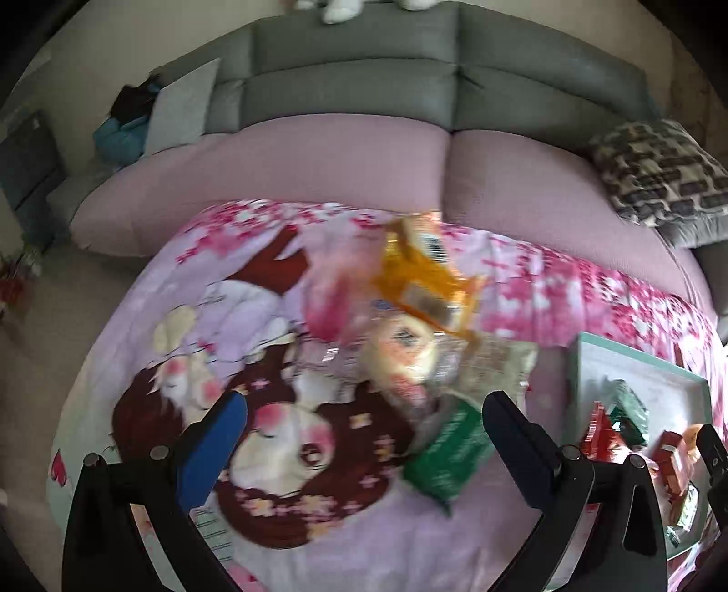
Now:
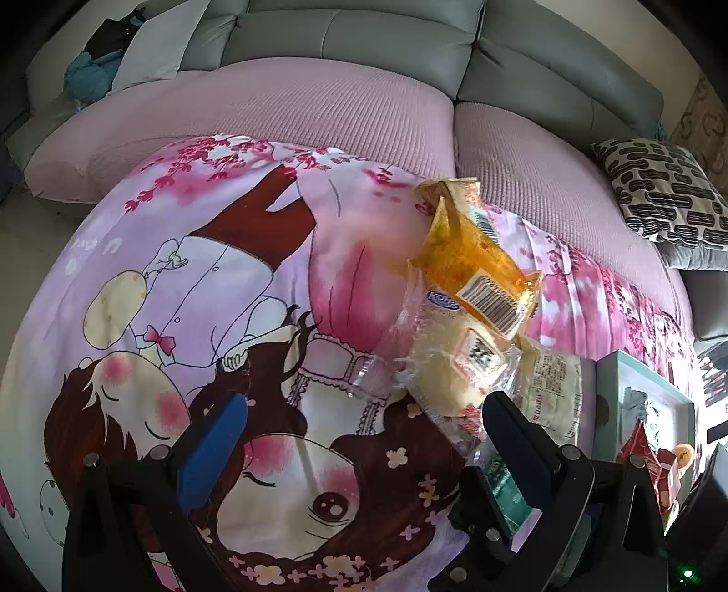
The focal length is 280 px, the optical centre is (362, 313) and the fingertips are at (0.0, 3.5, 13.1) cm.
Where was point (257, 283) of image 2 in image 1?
[270, 307]
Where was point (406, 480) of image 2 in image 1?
[369, 438]
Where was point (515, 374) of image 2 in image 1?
[456, 358]
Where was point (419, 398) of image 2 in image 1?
[370, 378]
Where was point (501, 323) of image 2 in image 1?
[440, 320]
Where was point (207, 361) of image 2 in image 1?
[238, 357]
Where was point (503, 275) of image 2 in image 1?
[436, 282]
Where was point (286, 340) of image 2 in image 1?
[288, 342]
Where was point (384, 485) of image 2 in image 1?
[352, 440]
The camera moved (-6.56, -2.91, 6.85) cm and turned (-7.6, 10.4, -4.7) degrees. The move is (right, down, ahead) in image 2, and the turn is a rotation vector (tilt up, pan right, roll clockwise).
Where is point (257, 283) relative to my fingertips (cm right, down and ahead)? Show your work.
Match in image 1: (270, 307)
Lens distortion: small
Corrected for the turn = (270, 307) rotated by (7.6, -10.4, 4.7) degrees = (210, 257)
Parallax in x = 210 − 257 = -47 px
Pixels from centre = 210 − 362 = -152 px
Depth = (focal length × move right − pixels from centre × move ahead) ÷ parallax = (280 × (-6.56) − (-152) × 6.85) ÷ (-47) = (-1836.8 − (-1041.2)) ÷ (-47) = -795.6 ÷ (-47) = 16.9 cm
Right of the camera ≈ -6.7 cm
Down from the camera ≈ -1.9 cm
From the fingertips = (right, down, depth) − fingertips = (-6.7, -1.9, 16.9) − (0.0, 3.5, 13.1) = (-6.7, -5.4, 3.8) cm
If I closed now, would that point be between the fingertips? no
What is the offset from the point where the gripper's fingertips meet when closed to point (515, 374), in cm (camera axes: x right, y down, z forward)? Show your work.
Match in image 1: (456, 358)
Lens distortion: too large to triangulate
Depth ≈ 16.5 cm
Right of the camera ≈ 10.3 cm
Down from the camera ≈ 4.1 cm
From the fingertips = (right, down, depth) − fingertips = (10.3, 4.1, 16.5) − (0.0, 3.5, 13.1) = (10.3, 0.6, 3.4) cm
If I closed now, would that point be between the fingertips? no
